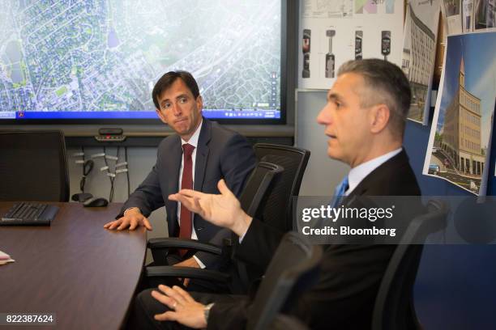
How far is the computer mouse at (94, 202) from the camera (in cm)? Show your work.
Endpoints: (83, 203), (108, 203)
Real span ≈ 12.7 cm
Apparent span = 108 − 83 = 25 px
Focal length ≈ 600 px
Depth = focal length × real span / apparent span = 600 × 12.7 / 25 = 304.8 cm
